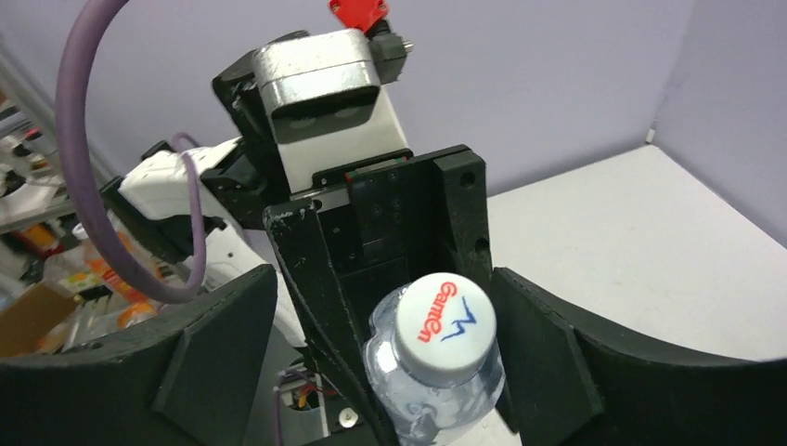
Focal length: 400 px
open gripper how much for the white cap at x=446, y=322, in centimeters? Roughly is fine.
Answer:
3
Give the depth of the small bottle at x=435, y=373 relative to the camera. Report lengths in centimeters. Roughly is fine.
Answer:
12
